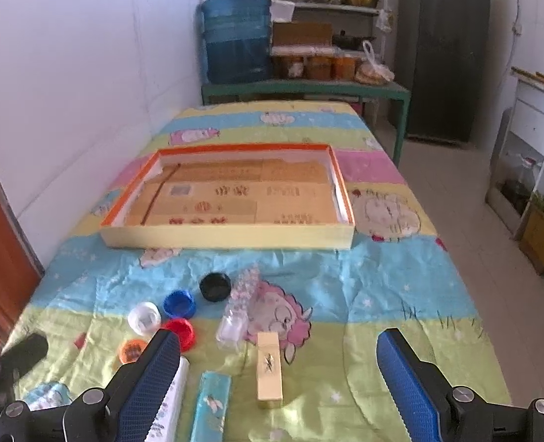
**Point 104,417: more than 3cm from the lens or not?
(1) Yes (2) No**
1

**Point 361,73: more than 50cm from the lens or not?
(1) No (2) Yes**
2

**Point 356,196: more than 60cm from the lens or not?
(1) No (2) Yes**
1

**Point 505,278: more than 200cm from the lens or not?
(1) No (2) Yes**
1

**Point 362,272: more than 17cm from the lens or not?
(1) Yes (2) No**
1

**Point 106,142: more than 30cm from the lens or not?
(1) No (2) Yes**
2

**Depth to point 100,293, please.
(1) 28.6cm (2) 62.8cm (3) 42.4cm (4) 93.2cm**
1

